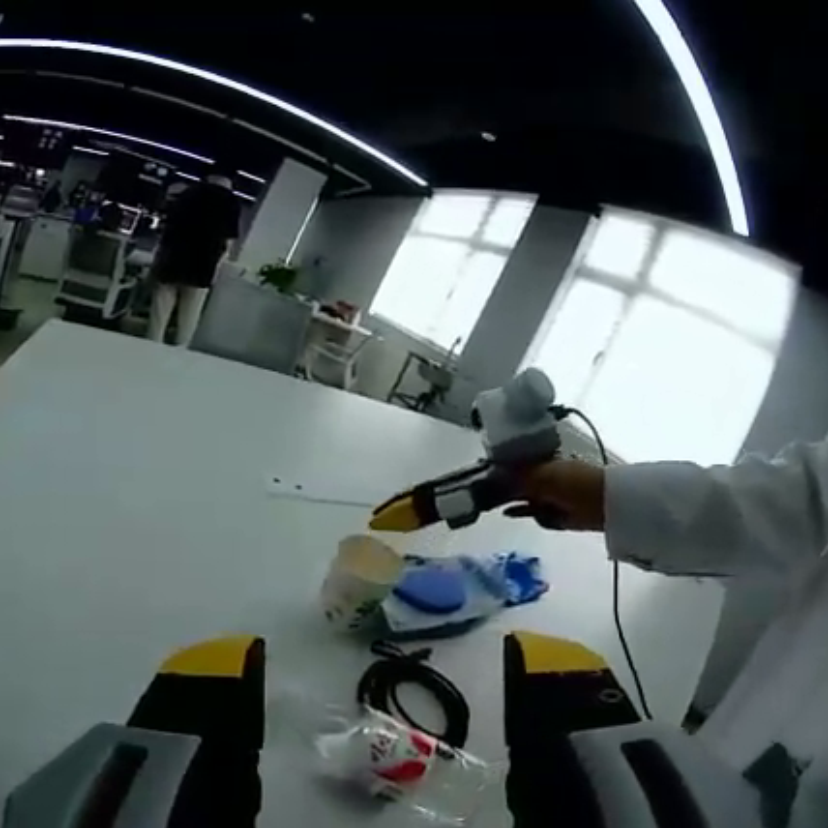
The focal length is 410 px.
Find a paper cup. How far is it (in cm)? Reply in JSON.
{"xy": [360, 552], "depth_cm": 37.6}
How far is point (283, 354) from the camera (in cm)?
165.4
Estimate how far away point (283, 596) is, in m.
0.38
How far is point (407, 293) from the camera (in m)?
4.22
